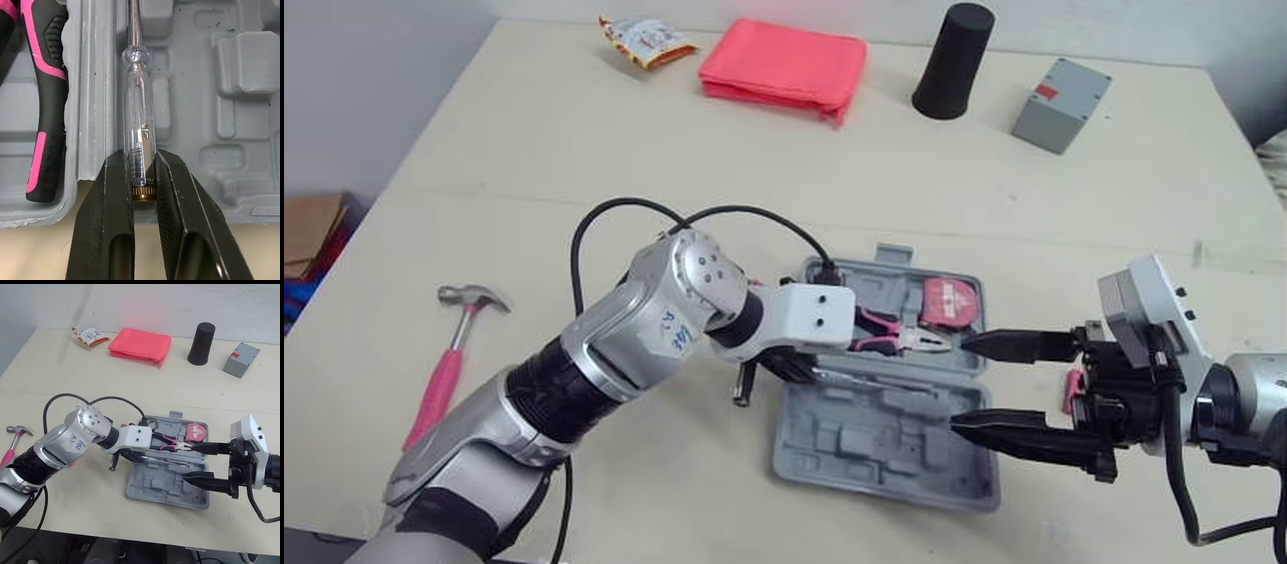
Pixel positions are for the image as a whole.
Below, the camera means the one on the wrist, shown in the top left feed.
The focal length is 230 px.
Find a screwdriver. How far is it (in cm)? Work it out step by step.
Location: (135, 87)
Edge pixels: (124, 100), (152, 100)
Span in pixels = 152 - 124 = 28 px
Actual span ~ 1.3 cm
Depth = focal length * actual span / span in pixels = 230 * 1.3 / 28 = 10.7 cm
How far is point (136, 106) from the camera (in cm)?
10.5
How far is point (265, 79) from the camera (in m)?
0.103
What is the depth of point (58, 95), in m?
0.106
